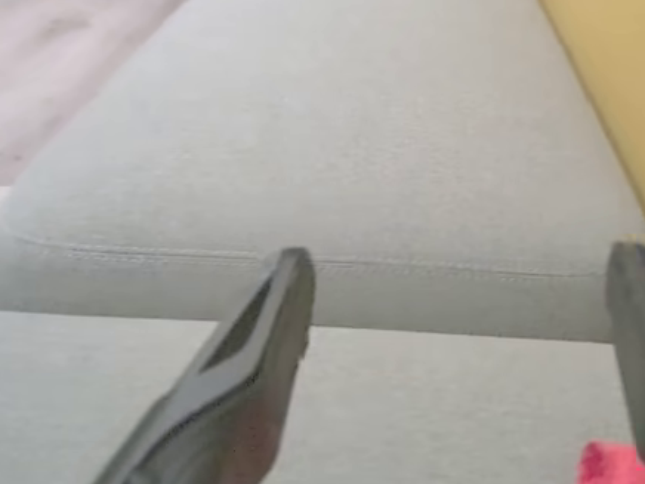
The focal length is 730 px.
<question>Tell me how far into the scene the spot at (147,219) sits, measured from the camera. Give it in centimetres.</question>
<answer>Roughly 57.6 centimetres.</answer>
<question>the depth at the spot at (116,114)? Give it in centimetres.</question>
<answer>Roughly 70.0 centimetres.</answer>
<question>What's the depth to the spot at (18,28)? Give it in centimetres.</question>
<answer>Roughly 193.6 centimetres.</answer>
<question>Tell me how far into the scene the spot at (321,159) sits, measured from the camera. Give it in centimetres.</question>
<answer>Roughly 62.2 centimetres.</answer>
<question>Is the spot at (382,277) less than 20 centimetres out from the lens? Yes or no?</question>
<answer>No.</answer>
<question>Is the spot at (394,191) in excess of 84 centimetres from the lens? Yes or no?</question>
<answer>No.</answer>
